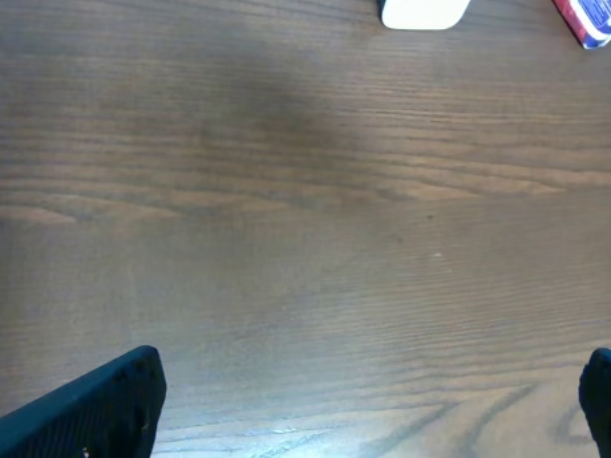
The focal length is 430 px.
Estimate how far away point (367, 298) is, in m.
0.370
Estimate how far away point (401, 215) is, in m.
0.397
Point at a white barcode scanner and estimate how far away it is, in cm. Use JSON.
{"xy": [421, 4], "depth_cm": 42.1}
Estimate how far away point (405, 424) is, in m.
0.352
